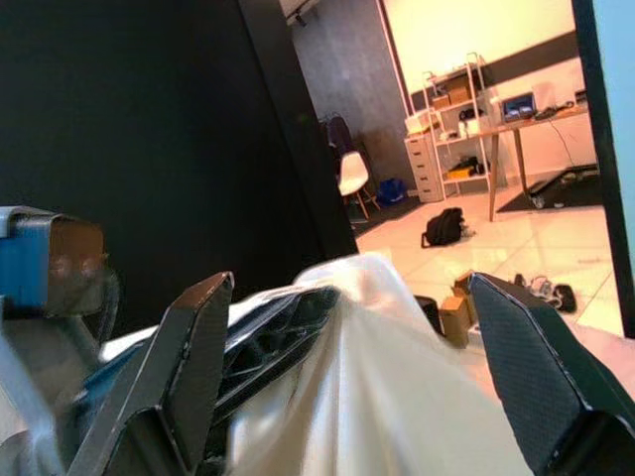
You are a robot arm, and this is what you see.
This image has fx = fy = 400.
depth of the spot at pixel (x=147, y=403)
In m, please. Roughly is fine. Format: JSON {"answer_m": 0.07}
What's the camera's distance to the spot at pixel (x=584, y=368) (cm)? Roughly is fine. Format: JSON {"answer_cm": 7}
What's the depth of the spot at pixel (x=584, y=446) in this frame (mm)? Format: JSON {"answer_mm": 69}
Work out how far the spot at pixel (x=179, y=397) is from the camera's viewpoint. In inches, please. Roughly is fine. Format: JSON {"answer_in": 3}
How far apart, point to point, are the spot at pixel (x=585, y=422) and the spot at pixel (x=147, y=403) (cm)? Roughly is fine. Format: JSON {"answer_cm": 7}
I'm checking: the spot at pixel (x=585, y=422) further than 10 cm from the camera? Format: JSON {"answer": false}
